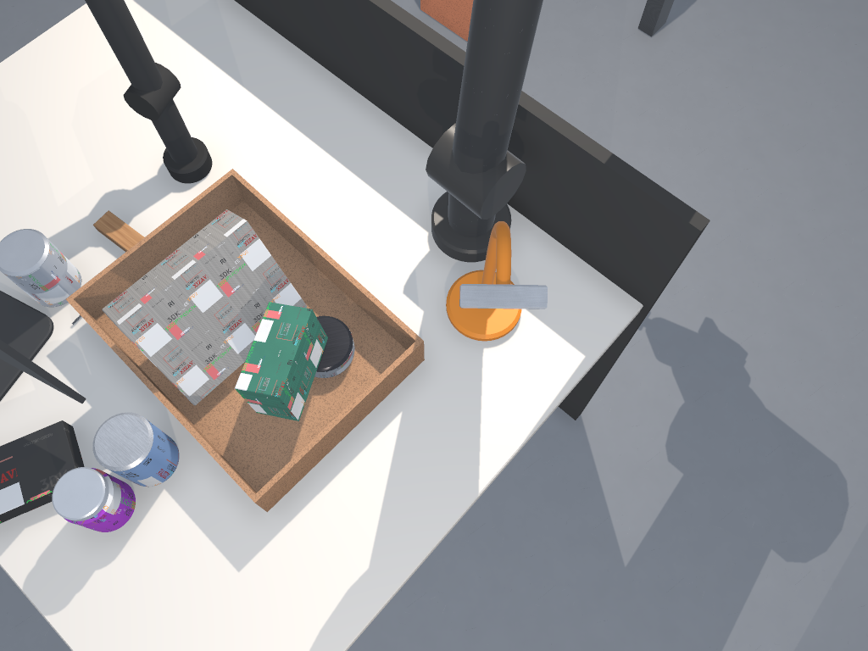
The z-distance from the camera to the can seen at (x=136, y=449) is 90cm.
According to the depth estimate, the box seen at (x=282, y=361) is 93cm from the camera.
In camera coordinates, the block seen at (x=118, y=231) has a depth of 112cm.
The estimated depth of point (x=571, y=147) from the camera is 95cm.
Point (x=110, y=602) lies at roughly 94cm from the camera.
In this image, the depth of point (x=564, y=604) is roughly 151cm.
